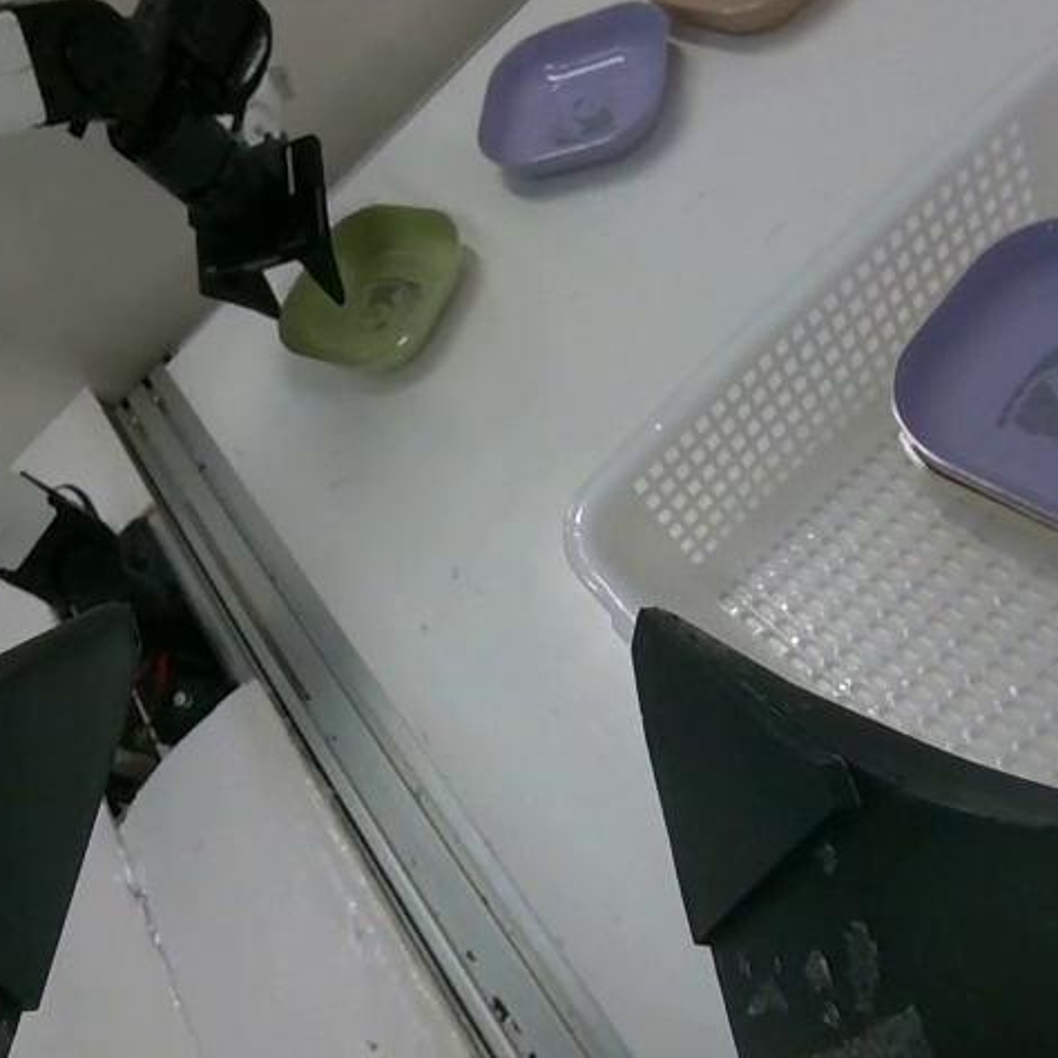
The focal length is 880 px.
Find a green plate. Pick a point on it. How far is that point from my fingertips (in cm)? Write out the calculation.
Where the fingertips would meet: pixel (380, 628), depth ≈ 14.9 cm
Green plate: pixel (398, 253), depth ≈ 71.1 cm
Forward = object depth - fingertip depth = 71.1 - 14.9 = 56.2 cm
Right of the fingertips ≈ -0.8 cm
Down from the fingertips ≈ -23.2 cm
Straight-line distance = sqrt(forward^2 + right^2 + down^2) = sqrt(56.2^2 + (-0.8)^2 + (-23.2)^2) = 60.8 cm
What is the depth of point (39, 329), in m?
0.80
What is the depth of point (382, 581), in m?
0.59
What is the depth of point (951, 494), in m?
0.43
